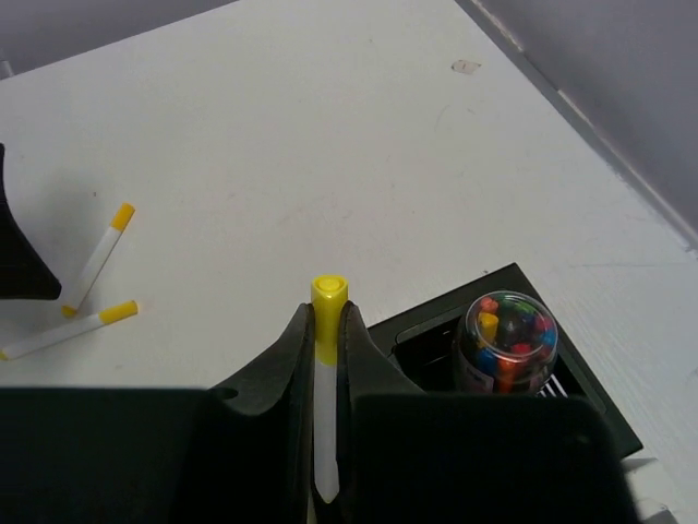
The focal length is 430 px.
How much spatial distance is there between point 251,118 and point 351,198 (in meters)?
0.165

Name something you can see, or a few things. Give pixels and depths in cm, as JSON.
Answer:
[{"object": "black holder", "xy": [431, 313], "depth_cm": 23.1}]

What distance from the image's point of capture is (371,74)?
50.2 cm

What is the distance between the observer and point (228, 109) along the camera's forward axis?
19.52 inches

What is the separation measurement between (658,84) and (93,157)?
1.880 feet

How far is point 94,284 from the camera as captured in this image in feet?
1.330

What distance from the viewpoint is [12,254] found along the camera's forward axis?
0.285 m

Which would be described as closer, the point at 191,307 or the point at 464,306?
the point at 464,306

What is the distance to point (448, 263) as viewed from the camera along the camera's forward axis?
385 millimetres

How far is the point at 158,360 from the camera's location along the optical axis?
366 mm

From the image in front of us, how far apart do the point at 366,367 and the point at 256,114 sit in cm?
45.8

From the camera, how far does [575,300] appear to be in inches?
14.19

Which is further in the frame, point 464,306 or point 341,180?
point 341,180

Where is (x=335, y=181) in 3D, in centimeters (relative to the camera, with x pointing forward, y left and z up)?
(43.6, 1.4, 8.8)

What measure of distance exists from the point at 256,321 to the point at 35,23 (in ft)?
1.750

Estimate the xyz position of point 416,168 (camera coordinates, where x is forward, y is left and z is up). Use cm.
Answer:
(43.6, -6.8, 10.2)

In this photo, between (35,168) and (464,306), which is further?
(35,168)

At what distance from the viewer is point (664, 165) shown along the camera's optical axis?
0.397m
